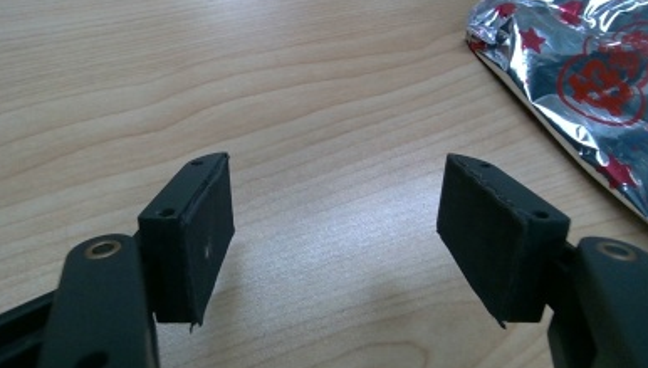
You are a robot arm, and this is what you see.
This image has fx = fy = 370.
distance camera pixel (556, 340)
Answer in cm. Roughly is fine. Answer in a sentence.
Pixel (556, 340) has a depth from the camera of 7 centimeters.
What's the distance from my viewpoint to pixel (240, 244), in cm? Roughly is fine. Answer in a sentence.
Relative to the camera, pixel (240, 244) sits at a depth of 12 centimeters.
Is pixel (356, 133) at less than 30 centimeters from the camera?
Yes.
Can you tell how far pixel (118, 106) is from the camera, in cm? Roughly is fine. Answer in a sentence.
From where the picture was taken, pixel (118, 106) is about 15 centimeters away.
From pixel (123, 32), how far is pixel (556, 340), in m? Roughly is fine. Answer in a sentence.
A straight line from pixel (123, 32) to pixel (556, 340) would be 0.20 meters long.
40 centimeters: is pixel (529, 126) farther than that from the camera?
No.
